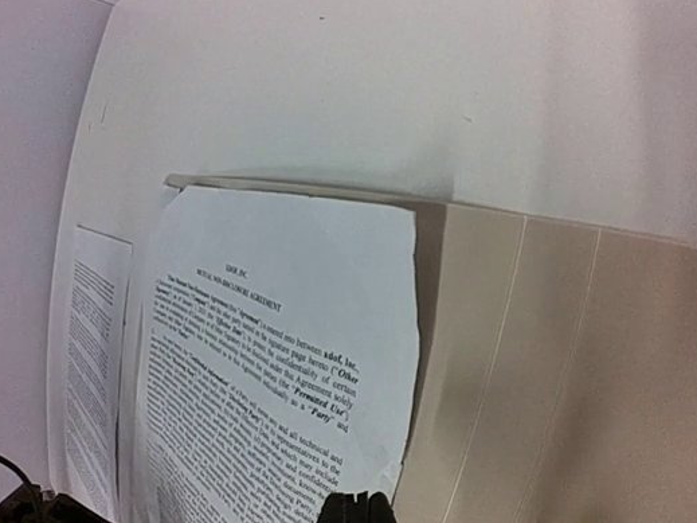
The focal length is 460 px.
Query: distance camera point (386, 194)
Answer in cm. A rough figure will do. Format: JSON
Result: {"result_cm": 15}
Query: Which one's further back, point (320, 129) or point (51, 351)? Format: JSON
Result: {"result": "point (51, 351)"}
Query: Depth check: which is nearer the camera, point (61, 448) or point (564, 132)? Format: JSON
Result: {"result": "point (564, 132)"}
Query: Find the distance between point (473, 85) and the camera. Answer in cm. A rough figure will do. Format: JSON
Result: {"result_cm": 14}
